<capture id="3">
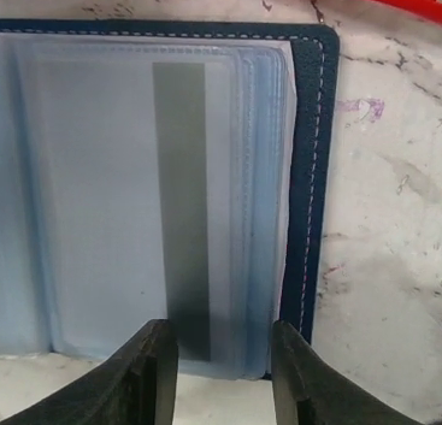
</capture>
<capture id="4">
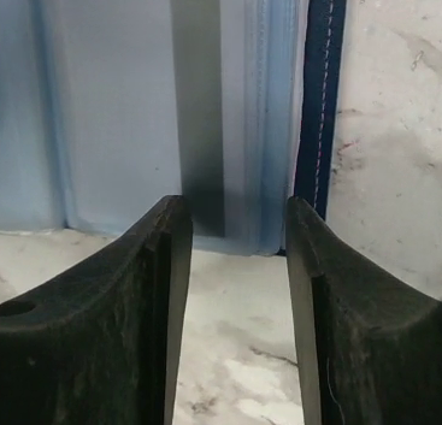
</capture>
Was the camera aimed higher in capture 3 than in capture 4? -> Yes
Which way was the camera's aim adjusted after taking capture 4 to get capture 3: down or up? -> Up
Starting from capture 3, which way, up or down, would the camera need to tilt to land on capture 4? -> Down
